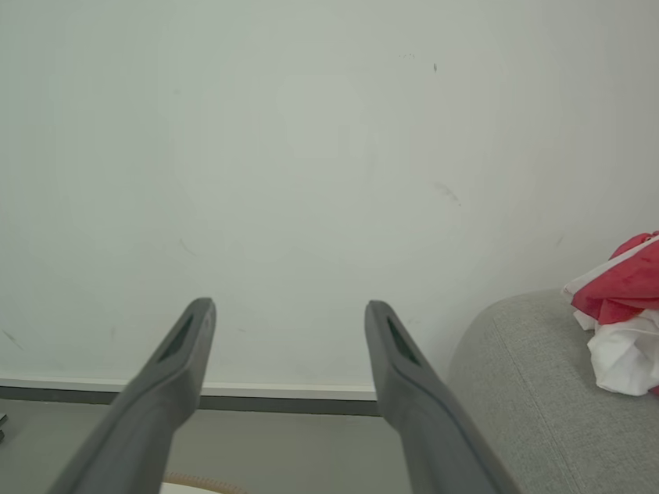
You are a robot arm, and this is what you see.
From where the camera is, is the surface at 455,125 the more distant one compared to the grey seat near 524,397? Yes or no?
yes
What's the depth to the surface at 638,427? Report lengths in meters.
0.270 m
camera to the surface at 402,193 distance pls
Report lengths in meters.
0.587 m
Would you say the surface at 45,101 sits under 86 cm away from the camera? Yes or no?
yes
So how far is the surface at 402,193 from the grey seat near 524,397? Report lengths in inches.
13.1 in
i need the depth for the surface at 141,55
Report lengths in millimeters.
548 mm
